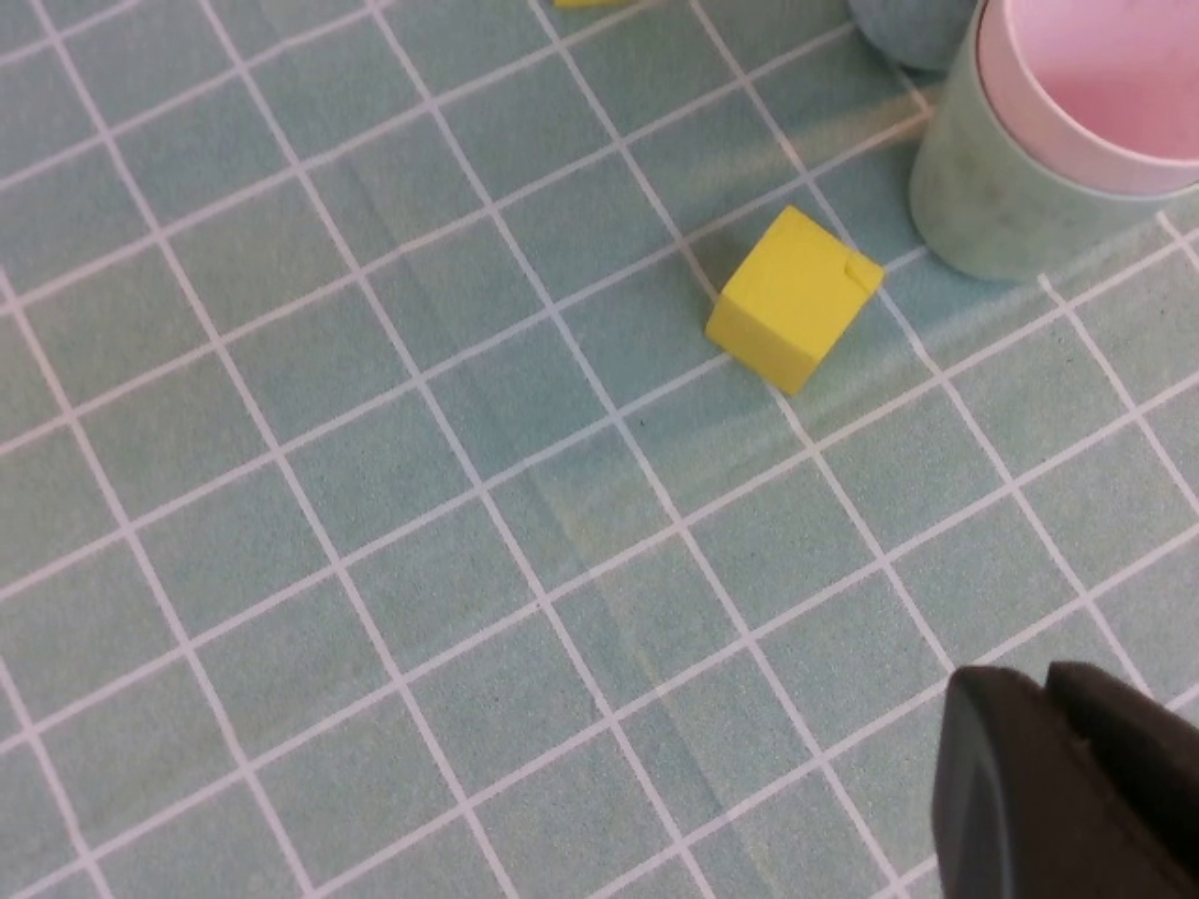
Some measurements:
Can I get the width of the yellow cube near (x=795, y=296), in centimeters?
Maybe 3.5 cm.
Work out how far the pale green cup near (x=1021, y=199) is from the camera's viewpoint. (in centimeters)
I'd say 30.3 cm.
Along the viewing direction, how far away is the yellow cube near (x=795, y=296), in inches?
Approximately 12.8 in.
